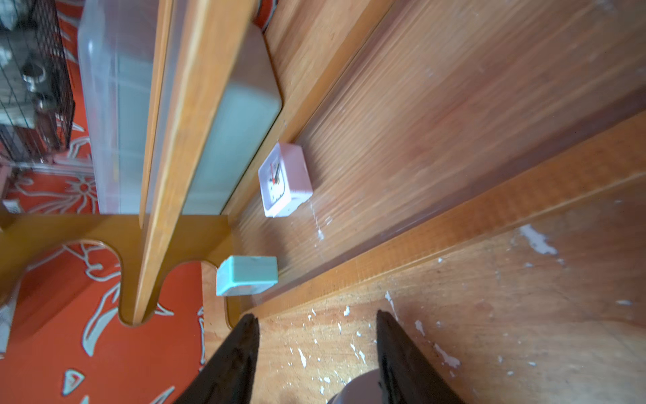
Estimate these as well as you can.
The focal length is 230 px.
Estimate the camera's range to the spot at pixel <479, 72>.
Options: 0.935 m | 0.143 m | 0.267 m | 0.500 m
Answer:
0.143 m
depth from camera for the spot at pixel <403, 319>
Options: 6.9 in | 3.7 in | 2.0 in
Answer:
6.9 in
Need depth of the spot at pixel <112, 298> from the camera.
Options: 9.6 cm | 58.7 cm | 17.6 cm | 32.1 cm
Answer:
58.7 cm
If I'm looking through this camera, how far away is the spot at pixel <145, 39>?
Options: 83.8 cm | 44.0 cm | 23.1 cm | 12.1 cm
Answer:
23.1 cm
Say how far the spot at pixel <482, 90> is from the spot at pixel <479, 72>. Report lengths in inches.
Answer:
0.4 in.
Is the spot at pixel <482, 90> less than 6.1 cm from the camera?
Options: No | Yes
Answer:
No
